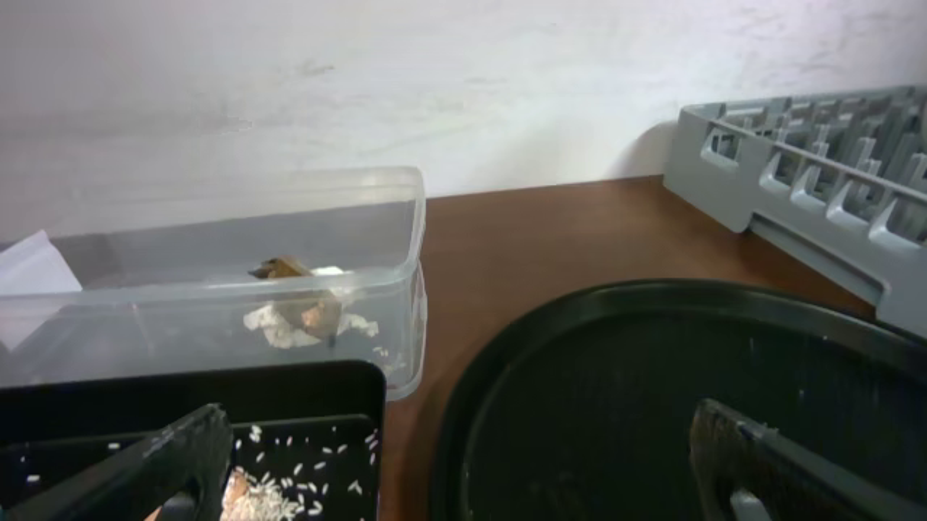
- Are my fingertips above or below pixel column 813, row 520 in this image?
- above
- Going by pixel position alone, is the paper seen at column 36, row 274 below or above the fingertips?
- above
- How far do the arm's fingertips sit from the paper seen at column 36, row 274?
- 43.1 centimeters
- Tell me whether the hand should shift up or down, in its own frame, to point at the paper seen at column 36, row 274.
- down
